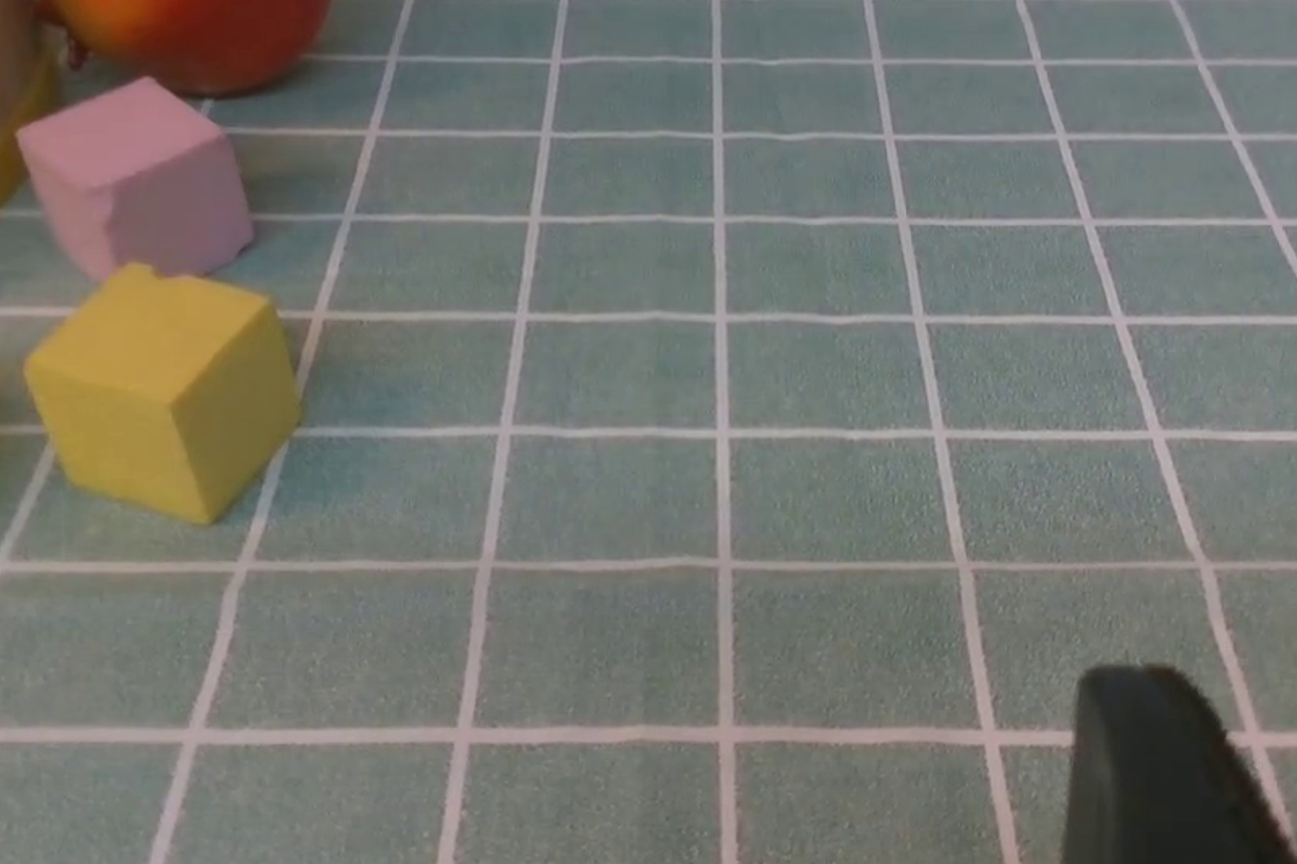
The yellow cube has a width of 2.1 inches.
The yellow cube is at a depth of 11.4 inches.
